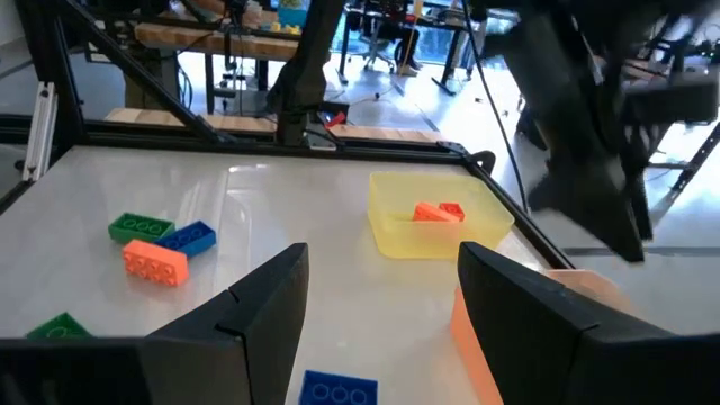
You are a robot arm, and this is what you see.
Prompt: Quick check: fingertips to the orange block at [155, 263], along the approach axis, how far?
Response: Along where the gripper points, the separation between its tips and the orange block at [155, 263] is 23.5 cm.

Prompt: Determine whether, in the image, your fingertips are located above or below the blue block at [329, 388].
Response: In the image, the fingertips are above the blue block at [329, 388].

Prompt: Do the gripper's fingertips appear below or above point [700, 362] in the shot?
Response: The gripper's fingertips appear above point [700, 362] in the shot.

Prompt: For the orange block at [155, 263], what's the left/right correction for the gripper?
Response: The TCP must translate sideways to align with the orange block at [155, 263], by 22.2 cm to the left.

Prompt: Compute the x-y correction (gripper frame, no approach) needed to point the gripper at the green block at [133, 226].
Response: The alignment correction needed for the green block at [133, 226] in the end effector's frame is 27.6 cm to the left and 12.6 cm down.

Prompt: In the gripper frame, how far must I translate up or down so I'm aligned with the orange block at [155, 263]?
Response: In the gripper's own frame, the orange block at [155, 263]'s up/down displacement from the approach line is 14.1 cm down.

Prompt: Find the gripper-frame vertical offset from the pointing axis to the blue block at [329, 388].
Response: In the gripper frame, the vertical correction needed to align with the blue block at [329, 388] is 20.1 cm down.

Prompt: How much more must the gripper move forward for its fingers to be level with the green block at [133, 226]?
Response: Moving straight along its axis, the tool tip reaches the level of the green block at [133, 226] after 29.3 cm.

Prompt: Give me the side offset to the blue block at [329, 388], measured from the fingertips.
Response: Laterally, the blue block at [329, 388] lies away from the gripper tips by 3.5 cm to the left.

